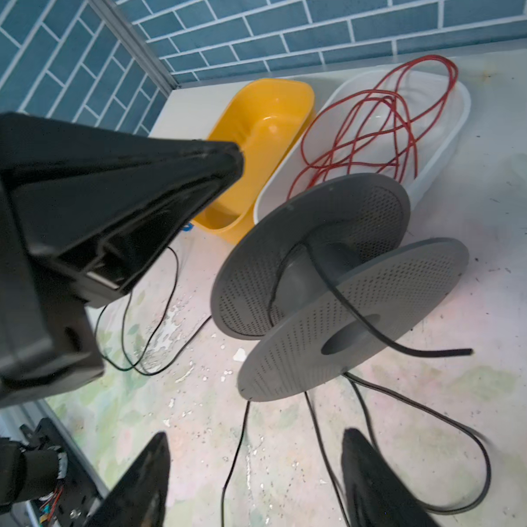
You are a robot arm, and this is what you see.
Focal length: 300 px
If the fingertips moved straight toward the white tray @ column 421, row 86 and could travel 20 cm, would they fall short of it? Return a boolean.
true

Seen from the camera, does the white tray @ column 421, row 86 have to move closer or farther to get over to the perforated flange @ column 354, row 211?
closer

Direction in the image for moving the white tray @ column 421, row 86 to the perforated flange? Answer up or down.
down

Which sideways direction should the gripper take to stay clear of the perforated flange?
left

